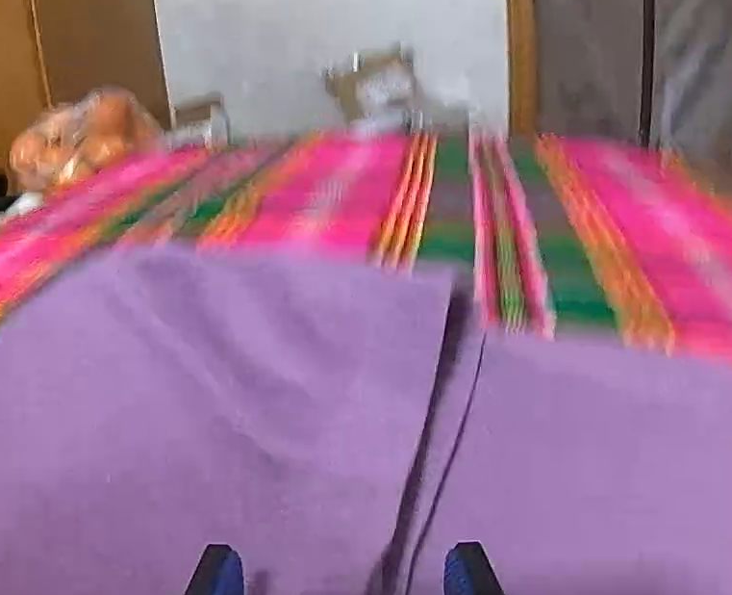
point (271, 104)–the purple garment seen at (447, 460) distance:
1.515 meters
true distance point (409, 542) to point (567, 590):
0.049 meters
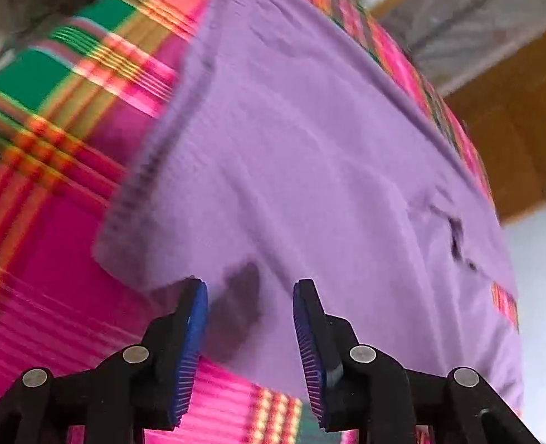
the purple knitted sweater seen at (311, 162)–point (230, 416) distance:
0.151 meters
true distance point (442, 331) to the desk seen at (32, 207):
0.296 meters
